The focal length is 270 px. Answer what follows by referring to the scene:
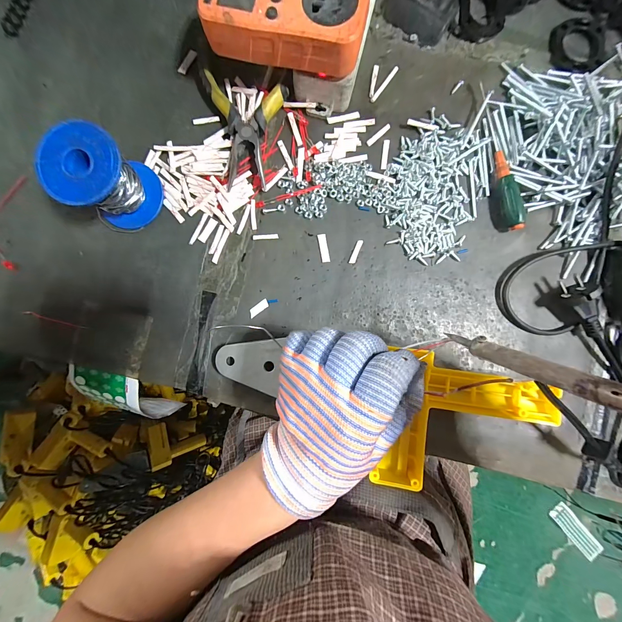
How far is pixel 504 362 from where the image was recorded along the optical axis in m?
0.158

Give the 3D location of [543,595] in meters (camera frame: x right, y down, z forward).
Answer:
(0.836, 1.024, 0.981)

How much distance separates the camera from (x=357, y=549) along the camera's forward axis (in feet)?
0.651

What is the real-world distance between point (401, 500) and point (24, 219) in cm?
47.1

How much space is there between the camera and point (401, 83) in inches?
10.71

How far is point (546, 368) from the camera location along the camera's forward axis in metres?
0.139

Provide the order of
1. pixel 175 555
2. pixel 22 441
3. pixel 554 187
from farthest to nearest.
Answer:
pixel 22 441, pixel 554 187, pixel 175 555

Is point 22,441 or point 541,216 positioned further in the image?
point 22,441

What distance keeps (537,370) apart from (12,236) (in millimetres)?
440

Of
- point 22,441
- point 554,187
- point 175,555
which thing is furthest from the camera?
point 22,441

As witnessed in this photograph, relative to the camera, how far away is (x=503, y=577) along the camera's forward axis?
988 mm

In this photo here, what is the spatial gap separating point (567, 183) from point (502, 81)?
0.398 ft

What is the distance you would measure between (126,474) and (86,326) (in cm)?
58.7

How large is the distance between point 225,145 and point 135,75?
0.126 metres

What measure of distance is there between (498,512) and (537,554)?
19.5 centimetres

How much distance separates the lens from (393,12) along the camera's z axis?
27.1 centimetres

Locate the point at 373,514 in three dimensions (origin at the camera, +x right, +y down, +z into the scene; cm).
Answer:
(6.5, 21.3, 28.6)

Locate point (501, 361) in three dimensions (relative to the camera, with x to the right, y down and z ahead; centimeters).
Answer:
(11.1, 3.0, 16.0)

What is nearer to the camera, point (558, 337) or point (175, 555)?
point (175, 555)

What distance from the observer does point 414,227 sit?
0.860 feet

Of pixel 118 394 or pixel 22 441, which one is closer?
pixel 118 394

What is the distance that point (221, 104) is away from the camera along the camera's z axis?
257mm

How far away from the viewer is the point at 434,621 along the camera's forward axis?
0.164 m
